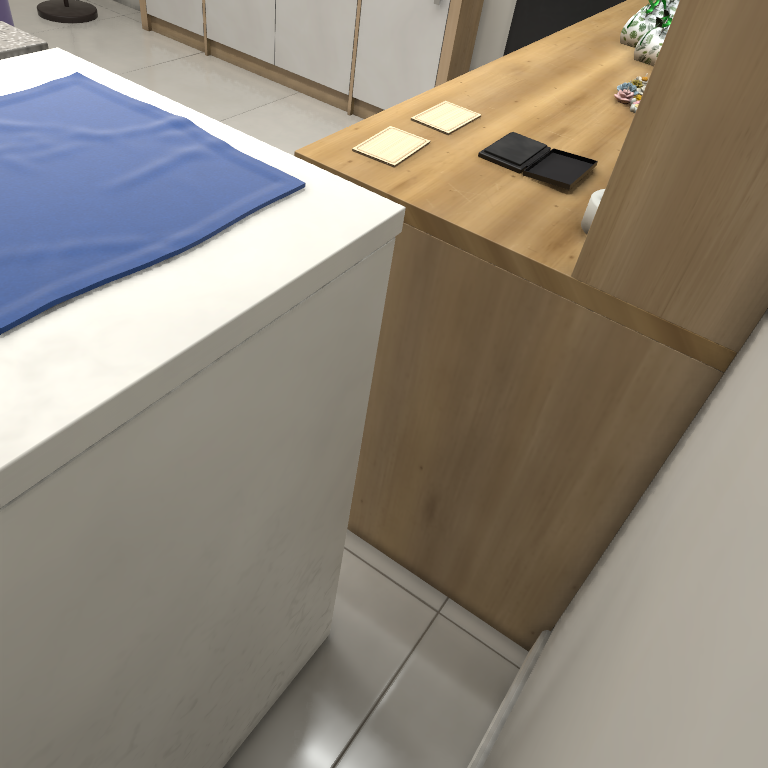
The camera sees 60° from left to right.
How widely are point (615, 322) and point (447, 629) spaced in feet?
2.404

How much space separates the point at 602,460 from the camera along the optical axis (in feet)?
2.939

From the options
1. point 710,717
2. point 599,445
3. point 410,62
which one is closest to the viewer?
point 710,717

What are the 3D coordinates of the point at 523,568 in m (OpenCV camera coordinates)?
(0.236, 0.312, 1.116)

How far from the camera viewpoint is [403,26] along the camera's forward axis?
8.346ft

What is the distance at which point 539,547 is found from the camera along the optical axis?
1064mm

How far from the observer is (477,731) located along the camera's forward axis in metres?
1.125

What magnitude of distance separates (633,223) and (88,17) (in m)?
3.529

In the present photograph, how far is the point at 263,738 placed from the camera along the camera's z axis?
42.29 inches

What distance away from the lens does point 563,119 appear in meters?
1.133

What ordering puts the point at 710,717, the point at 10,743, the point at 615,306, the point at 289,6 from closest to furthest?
1. the point at 710,717
2. the point at 10,743
3. the point at 615,306
4. the point at 289,6

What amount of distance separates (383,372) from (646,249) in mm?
464

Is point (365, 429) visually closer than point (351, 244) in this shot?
No

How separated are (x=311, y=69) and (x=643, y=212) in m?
2.568

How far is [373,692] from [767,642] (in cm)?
106.7

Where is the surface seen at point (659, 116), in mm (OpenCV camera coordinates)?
(264, -257, 633)

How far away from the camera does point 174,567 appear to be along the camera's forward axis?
578mm

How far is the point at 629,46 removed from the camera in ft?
4.963

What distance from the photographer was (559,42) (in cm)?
146.1

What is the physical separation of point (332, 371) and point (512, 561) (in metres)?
0.621

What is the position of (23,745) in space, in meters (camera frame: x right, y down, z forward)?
(-0.279, 0.280, 0.511)

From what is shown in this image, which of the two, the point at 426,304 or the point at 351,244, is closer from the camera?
the point at 351,244
